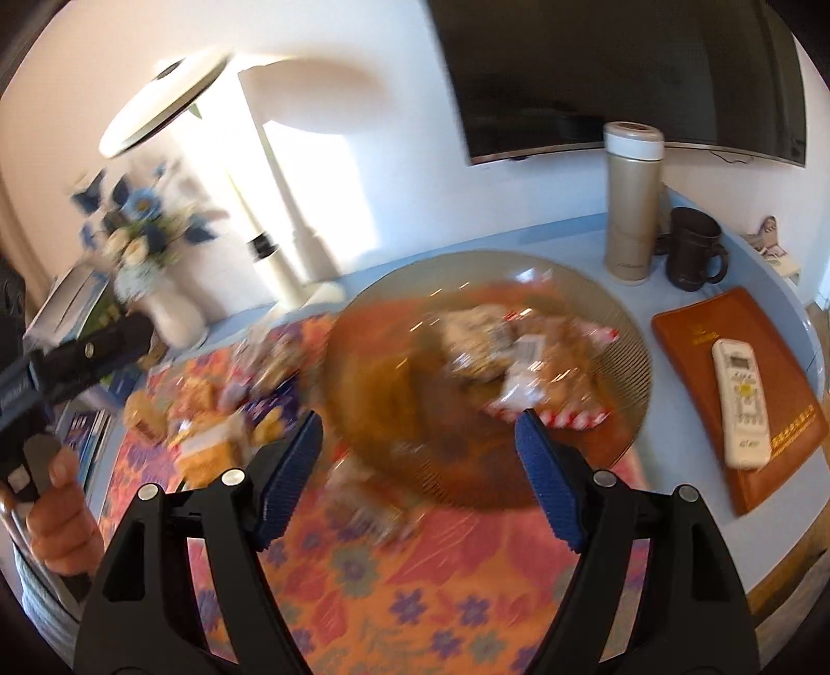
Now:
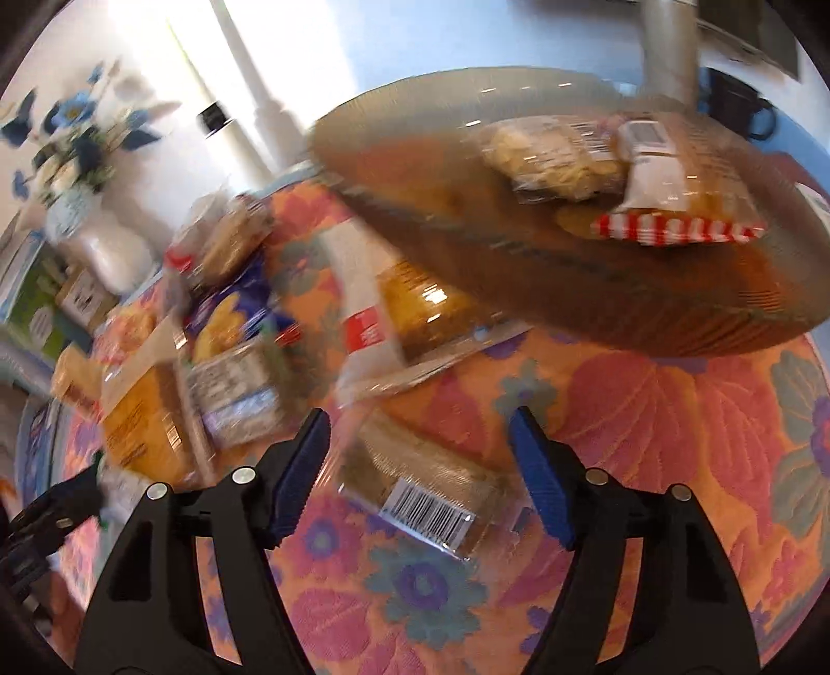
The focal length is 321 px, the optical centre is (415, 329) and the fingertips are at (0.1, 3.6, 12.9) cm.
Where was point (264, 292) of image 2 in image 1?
[296, 407]
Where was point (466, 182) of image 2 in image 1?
[421, 354]
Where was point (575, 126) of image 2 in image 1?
[490, 330]
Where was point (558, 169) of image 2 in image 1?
[474, 361]
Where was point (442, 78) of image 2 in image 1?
[422, 265]
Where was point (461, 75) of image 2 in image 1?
[436, 261]
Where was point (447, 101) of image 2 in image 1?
[422, 286]
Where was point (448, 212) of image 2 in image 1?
[405, 375]
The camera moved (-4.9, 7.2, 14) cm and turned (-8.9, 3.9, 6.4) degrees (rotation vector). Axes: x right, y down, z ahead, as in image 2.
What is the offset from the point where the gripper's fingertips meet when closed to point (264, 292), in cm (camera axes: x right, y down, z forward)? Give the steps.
Same point in image 1: (296, 407)
Lens distortion: too large to triangulate
Estimated depth ≈ 18.1 cm
Right of the camera ≈ -9.3 cm
Down from the camera ≈ -2.3 cm
From the fingertips = (right, down, depth) - fingertips = (-9.3, -2.3, 18.1) - (0.1, 3.6, 12.9) = (-9.4, -5.9, 5.2) cm
Would the fingertips close on that exact spot? no
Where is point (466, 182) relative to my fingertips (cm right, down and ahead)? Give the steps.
Same point in image 1: (421, 354)
Lens distortion: too large to triangulate
Estimated depth ≈ 19.0 cm
Right of the camera ≈ 3.3 cm
Down from the camera ≈ -9.5 cm
From the fingertips = (right, down, depth) - fingertips = (3.3, -9.5, 19.0) - (0.1, 3.6, 12.9) = (3.2, -13.1, 6.1) cm
Would the fingertips close on that exact spot? no
